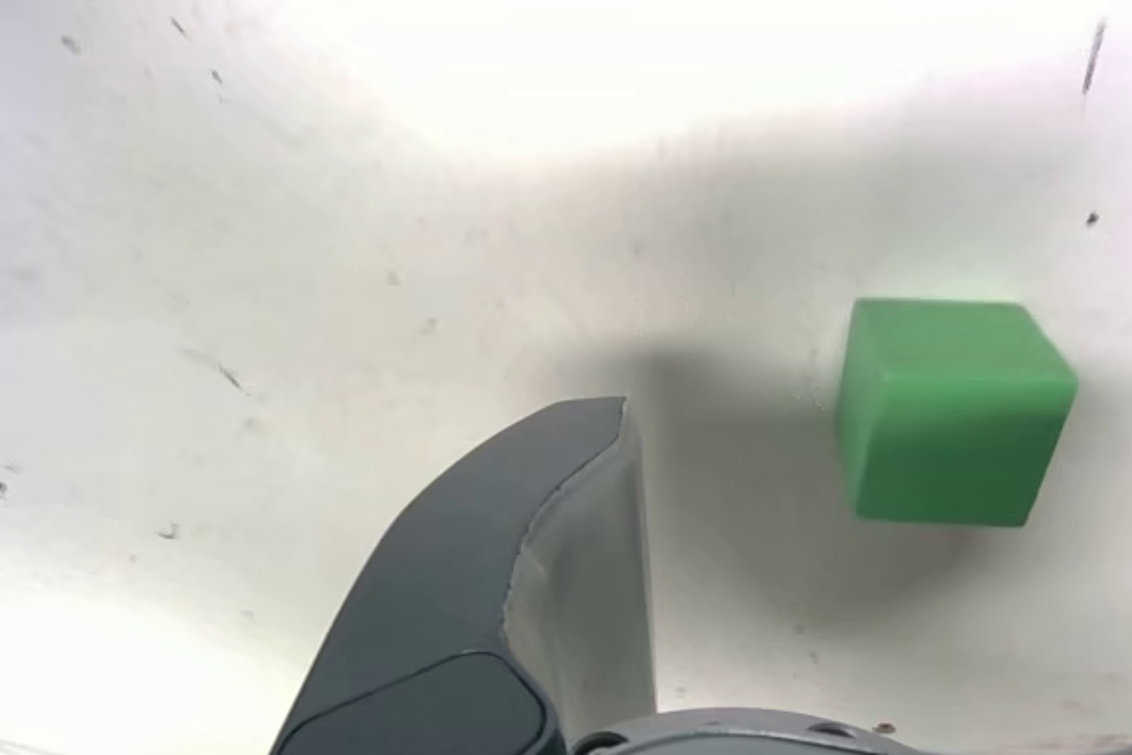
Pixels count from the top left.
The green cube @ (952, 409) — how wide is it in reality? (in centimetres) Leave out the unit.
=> 5.1
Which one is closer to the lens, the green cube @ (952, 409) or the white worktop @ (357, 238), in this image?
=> green cube
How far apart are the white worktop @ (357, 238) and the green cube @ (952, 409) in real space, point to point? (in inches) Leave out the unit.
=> 5.8
